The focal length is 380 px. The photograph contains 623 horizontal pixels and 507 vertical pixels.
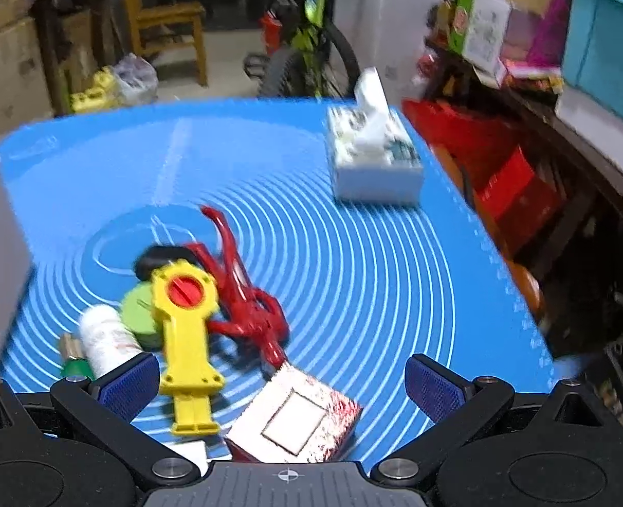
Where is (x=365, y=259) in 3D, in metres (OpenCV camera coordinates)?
(0.047, 0.005, 0.331)

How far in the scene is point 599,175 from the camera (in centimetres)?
53.1

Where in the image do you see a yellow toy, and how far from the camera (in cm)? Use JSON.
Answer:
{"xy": [188, 334], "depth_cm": 22.4}

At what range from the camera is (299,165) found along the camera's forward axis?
43.1 centimetres

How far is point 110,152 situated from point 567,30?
94.3 cm

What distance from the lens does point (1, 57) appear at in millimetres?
659

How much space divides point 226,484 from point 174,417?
173mm

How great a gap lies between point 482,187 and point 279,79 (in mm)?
640

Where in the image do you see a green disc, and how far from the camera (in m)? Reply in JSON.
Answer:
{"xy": [139, 314], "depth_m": 0.248}

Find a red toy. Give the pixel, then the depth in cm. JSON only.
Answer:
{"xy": [244, 298], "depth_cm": 25.9}

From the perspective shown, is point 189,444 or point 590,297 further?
point 590,297

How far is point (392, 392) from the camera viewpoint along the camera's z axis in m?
0.241

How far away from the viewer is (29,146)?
1.496ft

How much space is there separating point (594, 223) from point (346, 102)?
1.977 ft

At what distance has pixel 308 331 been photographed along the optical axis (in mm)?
273

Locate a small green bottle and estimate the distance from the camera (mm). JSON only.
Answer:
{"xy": [75, 360], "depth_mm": 212}

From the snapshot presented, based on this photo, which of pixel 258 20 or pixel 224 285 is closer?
pixel 224 285

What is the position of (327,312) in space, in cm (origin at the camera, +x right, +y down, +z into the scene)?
(1.2, 4.4, 28.7)

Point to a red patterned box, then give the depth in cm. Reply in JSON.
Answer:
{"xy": [296, 427], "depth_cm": 18.5}

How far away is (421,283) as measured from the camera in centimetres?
31.5

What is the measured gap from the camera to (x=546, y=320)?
766mm

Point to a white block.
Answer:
(190, 453)

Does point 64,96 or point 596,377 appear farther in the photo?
point 64,96
